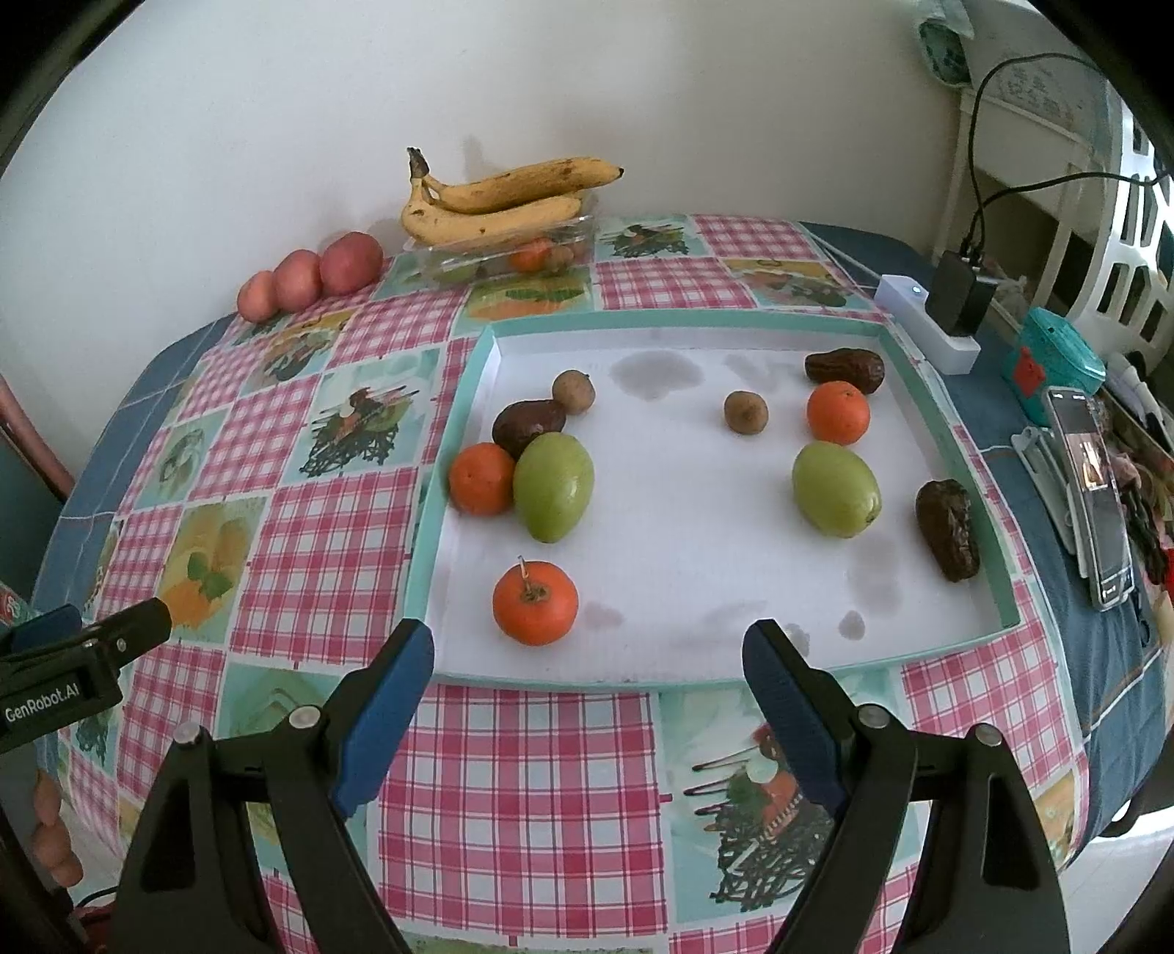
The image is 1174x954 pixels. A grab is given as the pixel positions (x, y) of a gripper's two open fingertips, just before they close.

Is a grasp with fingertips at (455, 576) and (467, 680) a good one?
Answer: No

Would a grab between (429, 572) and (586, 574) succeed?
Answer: No

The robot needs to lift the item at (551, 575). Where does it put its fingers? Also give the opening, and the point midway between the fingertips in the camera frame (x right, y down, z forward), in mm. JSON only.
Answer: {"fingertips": [[483, 644], [597, 580]], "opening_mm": 58, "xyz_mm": [-19, 48, 193]}

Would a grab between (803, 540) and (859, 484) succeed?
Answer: Yes

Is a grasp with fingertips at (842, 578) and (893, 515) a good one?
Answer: No

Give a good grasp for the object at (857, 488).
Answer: [[784, 460], [871, 545]]

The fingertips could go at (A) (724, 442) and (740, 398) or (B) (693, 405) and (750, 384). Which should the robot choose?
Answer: A

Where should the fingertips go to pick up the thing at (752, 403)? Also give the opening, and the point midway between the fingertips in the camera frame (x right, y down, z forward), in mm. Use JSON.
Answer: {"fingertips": [[696, 408], [792, 434]], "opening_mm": 59, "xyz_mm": [92, -48, 247]}

